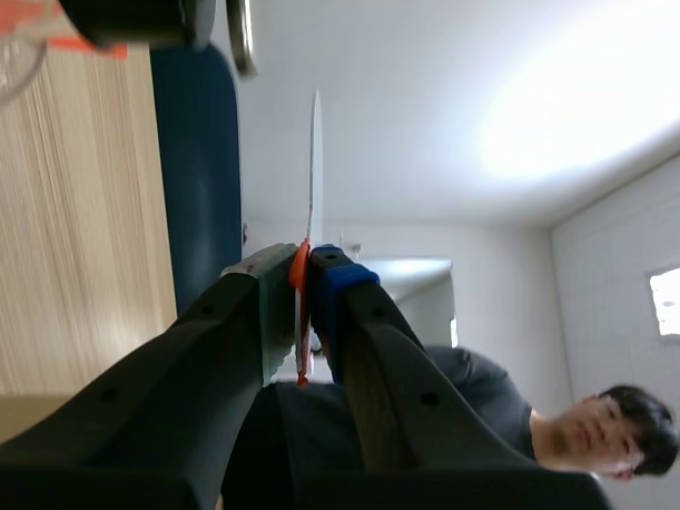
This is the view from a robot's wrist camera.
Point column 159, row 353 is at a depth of 7.2 cm.
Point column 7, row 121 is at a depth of 23.5 cm.
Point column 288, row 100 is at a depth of 159.9 cm.
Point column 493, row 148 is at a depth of 192.9 cm.
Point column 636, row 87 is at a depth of 150.6 cm.
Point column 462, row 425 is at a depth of 6.1 cm.
